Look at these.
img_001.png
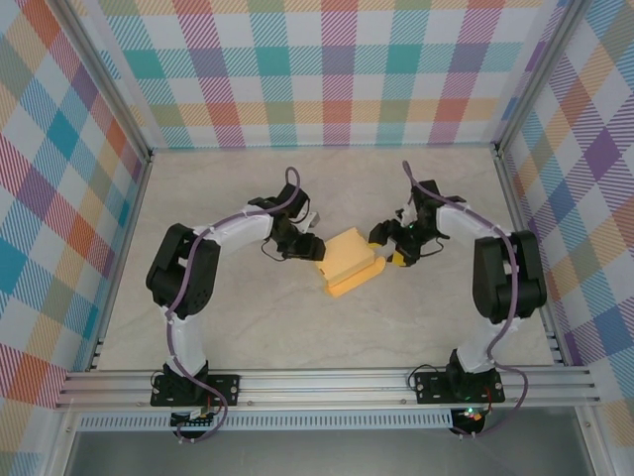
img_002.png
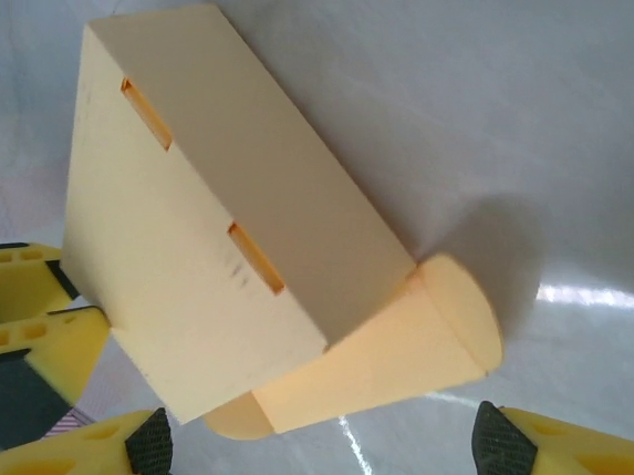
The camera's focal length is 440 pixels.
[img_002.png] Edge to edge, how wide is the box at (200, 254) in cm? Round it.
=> Close to 15 centimetres.
